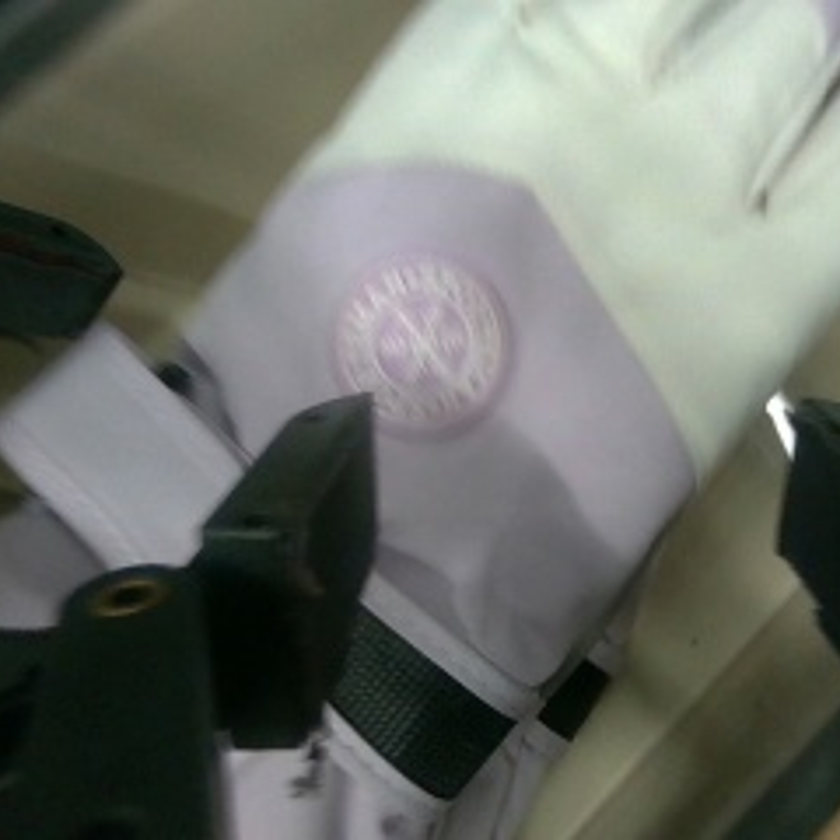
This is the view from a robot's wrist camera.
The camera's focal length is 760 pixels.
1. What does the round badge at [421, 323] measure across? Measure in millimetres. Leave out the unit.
28
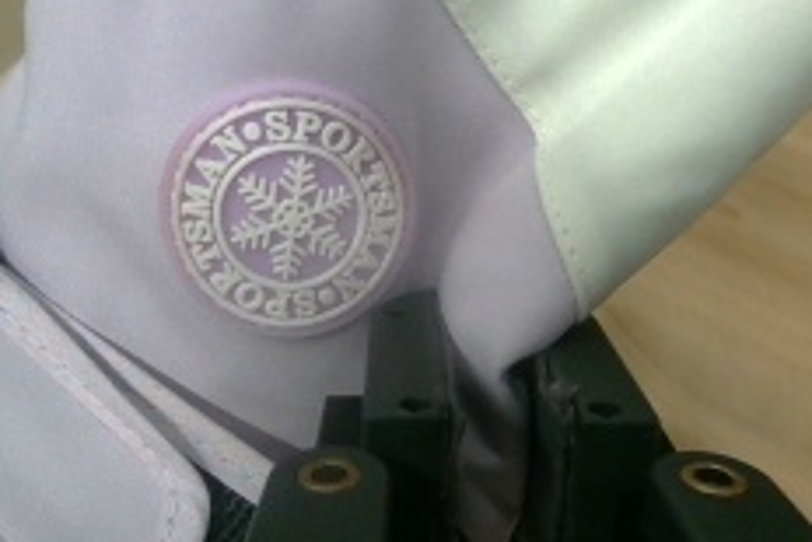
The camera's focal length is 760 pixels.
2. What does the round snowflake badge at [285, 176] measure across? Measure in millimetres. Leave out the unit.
26
